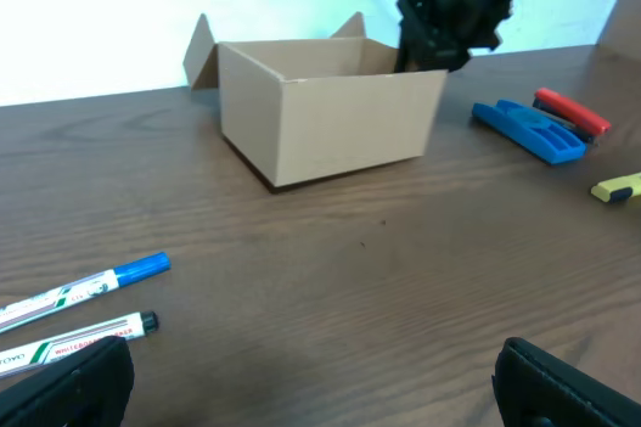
From the end effector fingertips to the yellow highlighter located at 614,190 it is 44.7 centimetres.
